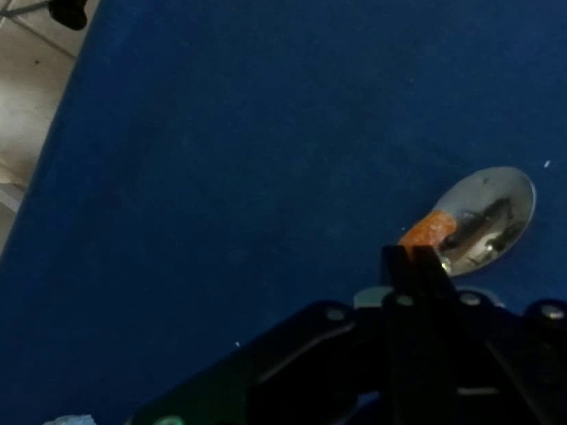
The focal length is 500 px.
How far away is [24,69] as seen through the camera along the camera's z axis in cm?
123.9

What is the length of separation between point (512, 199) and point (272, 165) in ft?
0.341

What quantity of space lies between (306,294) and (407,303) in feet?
0.341

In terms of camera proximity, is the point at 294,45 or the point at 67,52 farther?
the point at 67,52

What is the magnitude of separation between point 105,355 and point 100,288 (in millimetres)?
32

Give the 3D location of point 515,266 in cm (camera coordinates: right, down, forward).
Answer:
(9.9, 2.3, 20.7)

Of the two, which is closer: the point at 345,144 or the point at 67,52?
the point at 345,144

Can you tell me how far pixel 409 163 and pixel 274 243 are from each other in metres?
0.070

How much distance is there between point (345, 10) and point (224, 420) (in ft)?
0.610

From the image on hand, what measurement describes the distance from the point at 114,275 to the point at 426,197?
0.489 feet

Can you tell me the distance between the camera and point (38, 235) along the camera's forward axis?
0.819ft

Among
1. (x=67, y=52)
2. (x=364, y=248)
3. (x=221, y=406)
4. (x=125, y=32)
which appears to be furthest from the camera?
(x=67, y=52)

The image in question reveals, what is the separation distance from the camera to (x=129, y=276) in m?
0.241

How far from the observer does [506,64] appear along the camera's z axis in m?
0.207

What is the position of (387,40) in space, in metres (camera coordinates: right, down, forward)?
(0.046, -0.075, 0.216)

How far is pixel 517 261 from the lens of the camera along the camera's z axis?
20.6 cm

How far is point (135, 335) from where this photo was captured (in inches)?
9.49

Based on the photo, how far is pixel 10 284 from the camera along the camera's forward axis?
252 mm

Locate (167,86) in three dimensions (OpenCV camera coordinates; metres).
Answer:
(-0.053, -0.059, 0.237)

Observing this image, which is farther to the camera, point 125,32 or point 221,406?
point 125,32

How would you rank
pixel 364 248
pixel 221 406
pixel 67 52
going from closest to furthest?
pixel 221 406 → pixel 364 248 → pixel 67 52

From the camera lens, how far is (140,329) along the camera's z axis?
0.789 ft

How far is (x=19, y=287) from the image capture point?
252 millimetres
